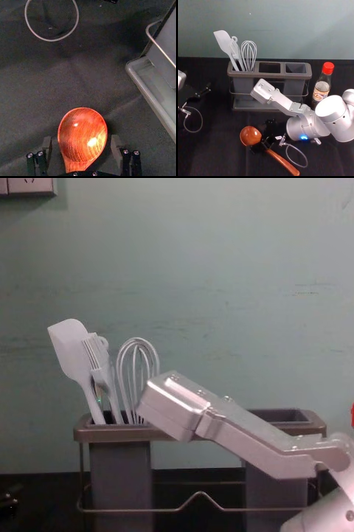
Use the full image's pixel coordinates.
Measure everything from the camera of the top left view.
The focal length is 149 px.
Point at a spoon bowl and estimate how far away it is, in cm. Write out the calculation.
Position in the image: (83, 134)
Endpoints: (75, 108), (90, 164)
Size in pixels = √((90 − 75)² + (164 − 108)²) = 58 px
Real size ≈ 6.9 cm
Distance = focal length × real size ÷ size in pixels = 149 × 6.9 ÷ 58 = 17.7 cm
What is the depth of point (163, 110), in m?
0.203
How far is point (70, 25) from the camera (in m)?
0.299
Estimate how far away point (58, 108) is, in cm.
22.4
